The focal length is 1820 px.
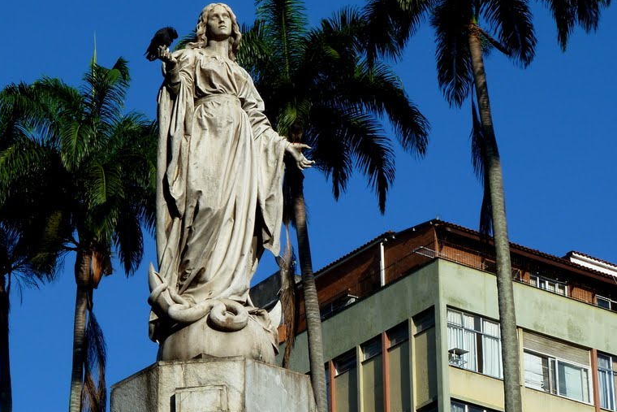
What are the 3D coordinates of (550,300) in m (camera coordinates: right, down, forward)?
(6.58, 2.56, 49.61)

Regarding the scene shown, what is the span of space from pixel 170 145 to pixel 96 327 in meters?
31.6

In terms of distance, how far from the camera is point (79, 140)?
42683mm

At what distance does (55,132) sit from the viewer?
43.6 meters

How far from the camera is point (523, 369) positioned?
48200 mm

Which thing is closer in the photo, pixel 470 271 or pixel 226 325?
pixel 226 325

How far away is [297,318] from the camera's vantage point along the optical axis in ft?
134

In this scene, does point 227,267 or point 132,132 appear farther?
point 132,132

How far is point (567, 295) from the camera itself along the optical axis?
5153cm

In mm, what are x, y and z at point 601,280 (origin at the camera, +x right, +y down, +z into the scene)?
(8484, 2164, 52991)

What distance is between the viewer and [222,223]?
40.9 feet

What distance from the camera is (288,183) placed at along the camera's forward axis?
40310mm

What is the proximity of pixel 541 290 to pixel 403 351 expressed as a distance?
4399mm

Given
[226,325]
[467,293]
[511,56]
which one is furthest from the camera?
[467,293]

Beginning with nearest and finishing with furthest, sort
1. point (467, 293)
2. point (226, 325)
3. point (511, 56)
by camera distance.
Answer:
point (226, 325) → point (511, 56) → point (467, 293)

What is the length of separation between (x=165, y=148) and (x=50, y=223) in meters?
31.4

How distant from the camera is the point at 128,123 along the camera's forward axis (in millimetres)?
44732

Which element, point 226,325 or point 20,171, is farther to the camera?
point 20,171

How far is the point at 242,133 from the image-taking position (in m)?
12.8

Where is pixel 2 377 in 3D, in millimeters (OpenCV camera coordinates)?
(-7570, 4232, 44828)

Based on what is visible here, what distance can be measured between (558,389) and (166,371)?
3839 cm

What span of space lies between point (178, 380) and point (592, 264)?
44638 millimetres

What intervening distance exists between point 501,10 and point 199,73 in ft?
89.8
